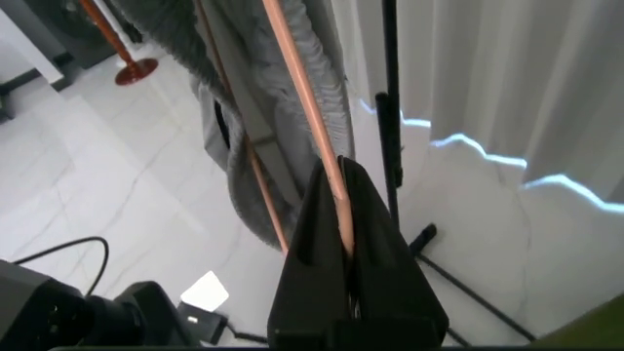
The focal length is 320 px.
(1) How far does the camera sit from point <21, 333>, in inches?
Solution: Roughly 11.9in from the viewpoint.
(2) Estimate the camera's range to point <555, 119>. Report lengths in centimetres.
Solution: 101.5cm, roughly.
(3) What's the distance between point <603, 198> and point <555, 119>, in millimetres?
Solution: I get 347mm.
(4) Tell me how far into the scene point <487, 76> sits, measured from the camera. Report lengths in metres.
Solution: Point <487, 76> sits about 1.149m away.
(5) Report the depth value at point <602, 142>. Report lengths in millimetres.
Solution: I'd estimate 987mm.
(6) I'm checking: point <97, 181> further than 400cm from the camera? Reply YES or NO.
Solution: NO.
